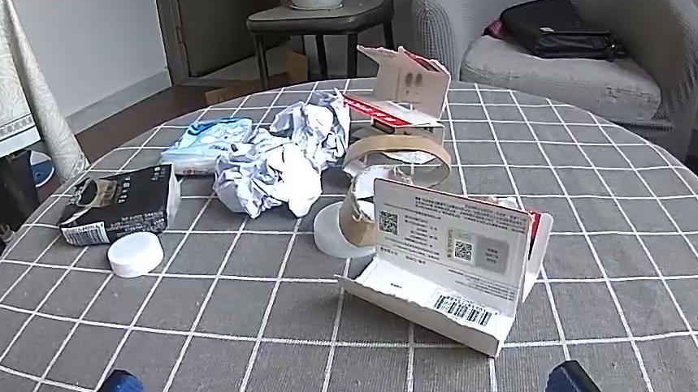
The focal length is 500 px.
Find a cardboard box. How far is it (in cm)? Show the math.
Location: (455, 265)
Edge pixels: (422, 325), (468, 198)
Span in pixels = sqrt((468 - 422)**2 + (325 - 198)**2) = 135 px
Real span ~ 5.6 cm
Depth = focal length * real span / span in pixels = 500 * 5.6 / 135 = 20.7 cm
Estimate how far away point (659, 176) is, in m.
0.299
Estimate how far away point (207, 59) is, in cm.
261.2
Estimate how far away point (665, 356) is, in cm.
17.5
